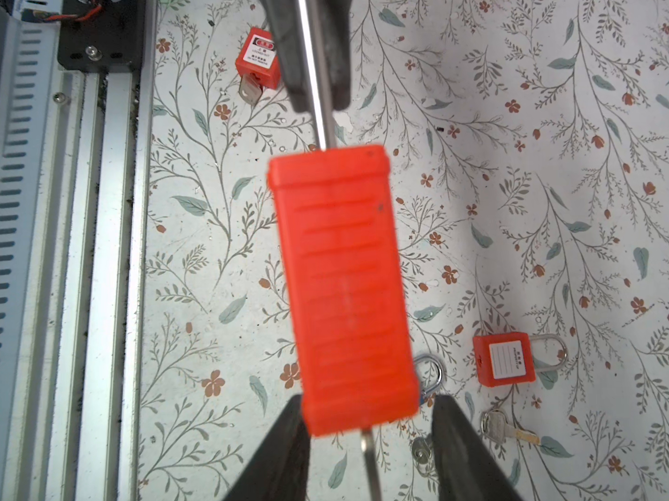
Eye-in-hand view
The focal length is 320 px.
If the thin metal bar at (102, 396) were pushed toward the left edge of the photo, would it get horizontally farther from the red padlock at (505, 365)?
Yes

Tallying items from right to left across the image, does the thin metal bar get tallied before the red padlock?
No

